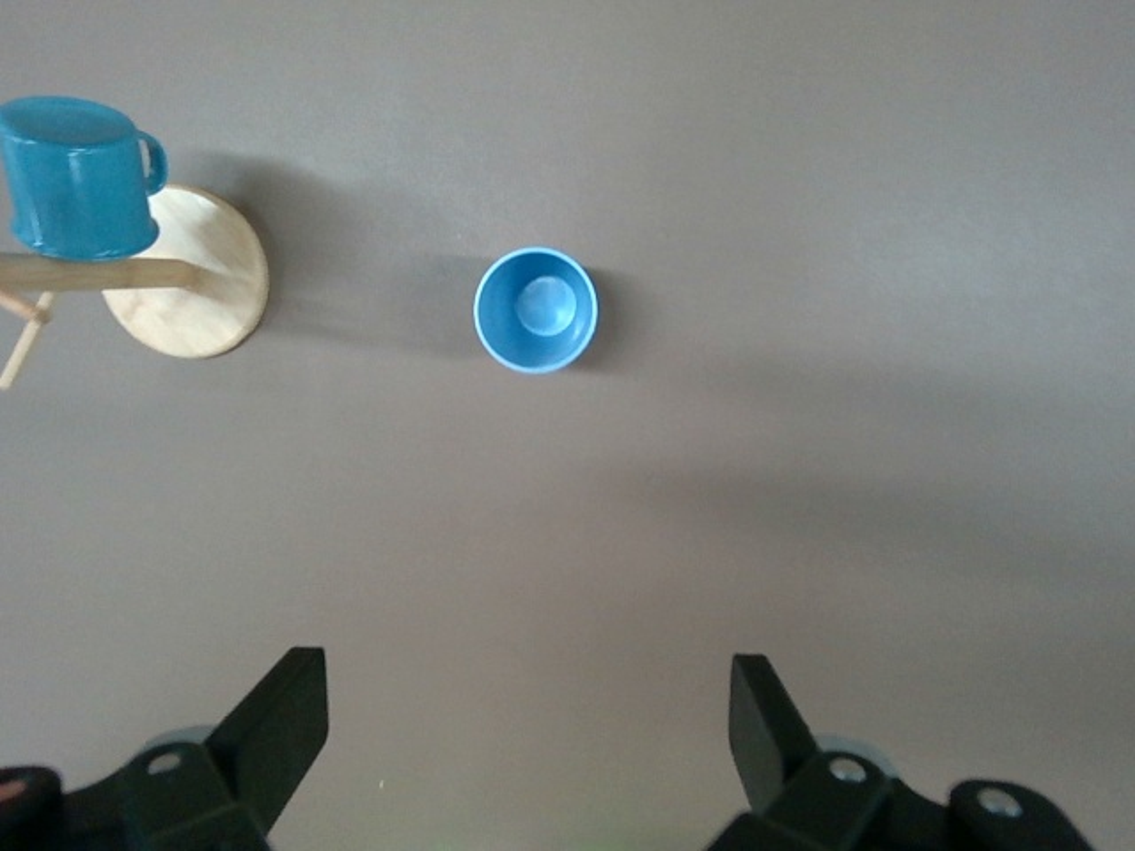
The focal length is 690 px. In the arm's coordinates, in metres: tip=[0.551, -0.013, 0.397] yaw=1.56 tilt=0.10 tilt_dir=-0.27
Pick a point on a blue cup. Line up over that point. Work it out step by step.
Blue cup: pixel (536, 311)
Spot straight below the gripper: (572, 421)
Gap right in the image ≈ -0.026 m
Gap up in the image ≈ 0.089 m
Image right, in the arm's axes = (cos(yaw), sin(yaw)) = (cos(1.56), sin(1.56)) = (0.011, 1.000)
Image up, in the arm's axes = (-sin(yaw), cos(yaw)) = (-1.000, 0.011)
Move = gap right × image right + gap up × image up = -0.026 × (0.011, 1.000) + 0.089 × (-1.000, 0.011) = (-0.089, -0.025) m
Target = tip + move = (0.551, -0.013) + (-0.089, -0.025) = (0.462, -0.038) m
Distance to move = √((-0.089)² + (-0.025)²) = 0.092 m
Lined up to begin with (within 0.02 m)? 0.092 ≥ 0.02, so no
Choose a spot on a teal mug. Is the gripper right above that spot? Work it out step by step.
Teal mug: pixel (77, 172)
Spot straight below the gripper: (572, 421)
Gap right in the image ≈ -0.260 m
Gap up in the image ≈ 0.168 m
Image right, in the arm's axes = (cos(yaw), sin(yaw)) = (cos(1.56), sin(1.56)) = (0.011, 1.000)
Image up, in the arm's axes = (-sin(yaw), cos(yaw)) = (-1.000, 0.011)
Move = gap right × image right + gap up × image up = -0.260 × (0.011, 1.000) + 0.168 × (-1.000, 0.011) = (-0.171, -0.258) m
Target = tip + move = (0.551, -0.013) + (-0.171, -0.258) = (0.380, -0.271) m
Distance to move = √((-0.171)² + (-0.258)²) = 0.310 m
Lined up (within 0.02 m)? 0.310 ≥ 0.02, so no
